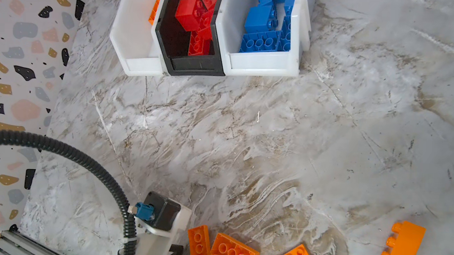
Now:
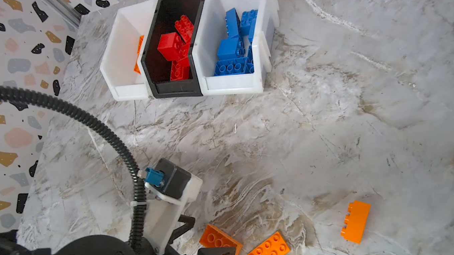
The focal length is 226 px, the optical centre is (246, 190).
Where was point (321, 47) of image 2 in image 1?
[371, 22]
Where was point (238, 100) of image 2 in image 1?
[264, 83]
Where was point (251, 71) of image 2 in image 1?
[286, 48]
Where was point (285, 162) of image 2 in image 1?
[315, 161]
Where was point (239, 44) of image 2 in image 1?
[271, 14]
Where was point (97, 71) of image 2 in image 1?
[107, 40]
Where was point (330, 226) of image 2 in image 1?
[367, 245]
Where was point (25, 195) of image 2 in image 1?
[33, 171]
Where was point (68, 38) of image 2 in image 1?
[78, 1]
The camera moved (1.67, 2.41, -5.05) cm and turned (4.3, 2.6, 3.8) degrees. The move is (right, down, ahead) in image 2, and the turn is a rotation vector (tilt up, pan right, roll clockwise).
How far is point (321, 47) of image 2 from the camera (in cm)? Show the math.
Match in image 1: (371, 22)
Lens distortion: small, but non-square pixels can throw off triangulation
Depth by eye ≈ 38.4 cm
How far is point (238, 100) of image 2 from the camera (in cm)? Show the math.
Match in image 1: (264, 83)
Lens distortion: small, but non-square pixels can throw off triangulation
Depth by eye ≈ 42.5 cm
